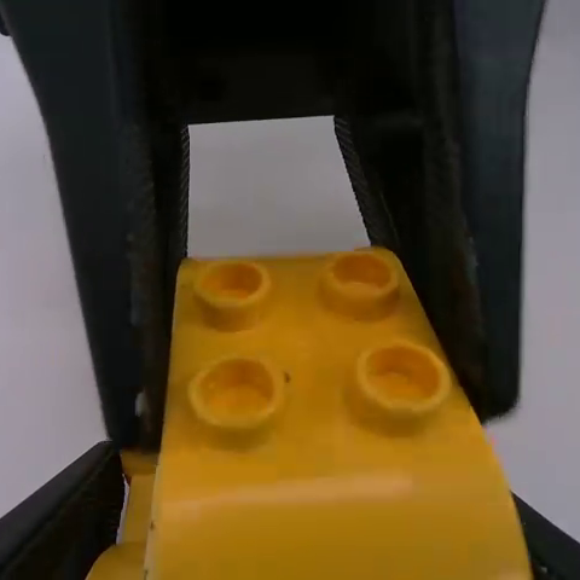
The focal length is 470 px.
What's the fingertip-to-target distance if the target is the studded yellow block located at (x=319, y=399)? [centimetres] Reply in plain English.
Measured from the fingertips, the studded yellow block located at (x=319, y=399) is 5.0 centimeters away.
